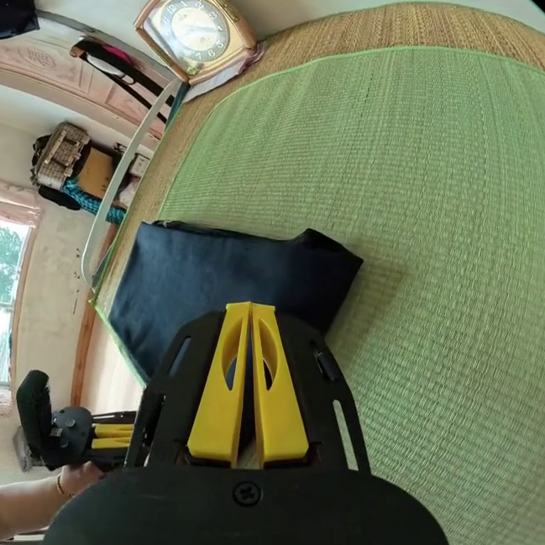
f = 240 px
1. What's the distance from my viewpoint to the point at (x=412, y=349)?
About 6.7 in
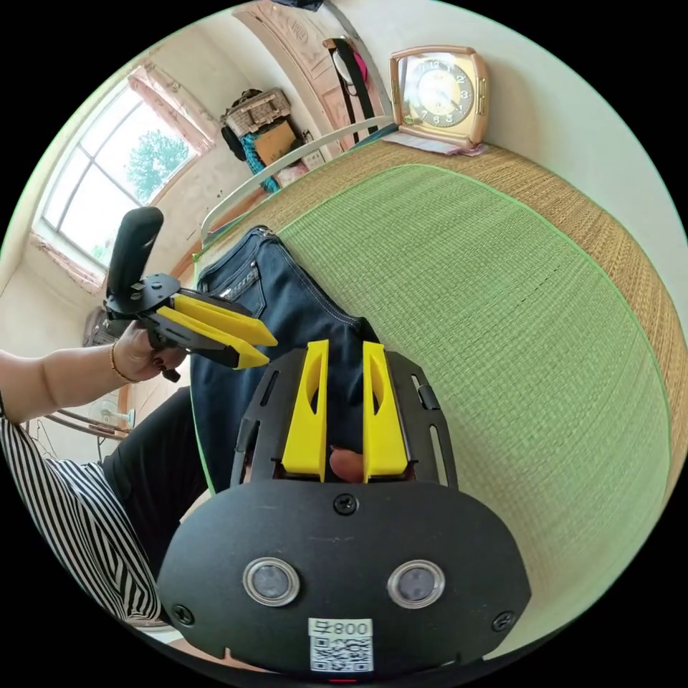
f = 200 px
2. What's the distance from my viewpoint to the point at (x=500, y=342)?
About 7.1 in
